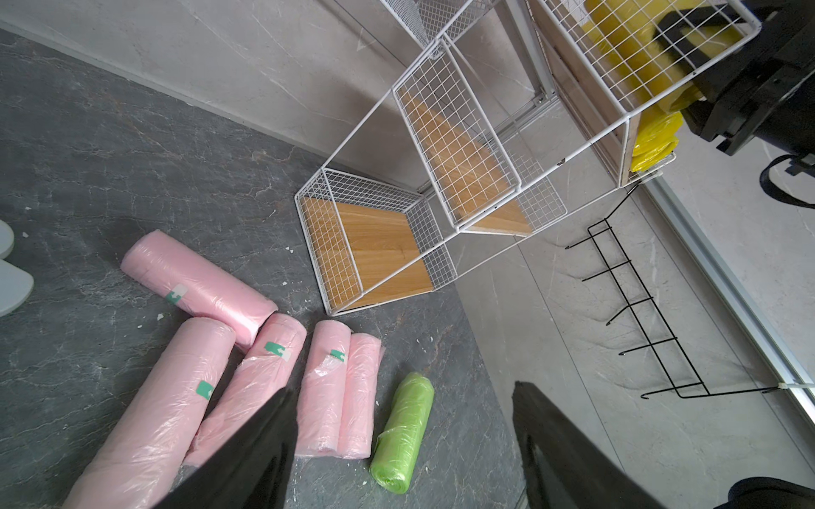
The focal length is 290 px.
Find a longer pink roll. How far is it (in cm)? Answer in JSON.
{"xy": [128, 476], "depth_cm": 19.0}
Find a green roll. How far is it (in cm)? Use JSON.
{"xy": [400, 439], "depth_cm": 36.4}
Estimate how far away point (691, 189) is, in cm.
53.5
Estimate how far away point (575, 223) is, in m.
0.660
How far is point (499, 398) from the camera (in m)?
0.727
